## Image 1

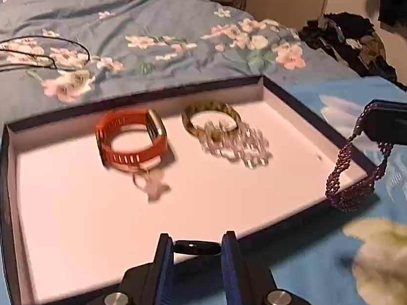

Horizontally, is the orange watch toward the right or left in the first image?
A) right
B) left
B
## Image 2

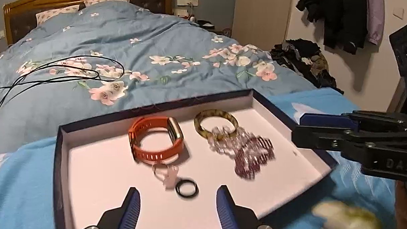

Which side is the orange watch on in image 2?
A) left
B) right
A
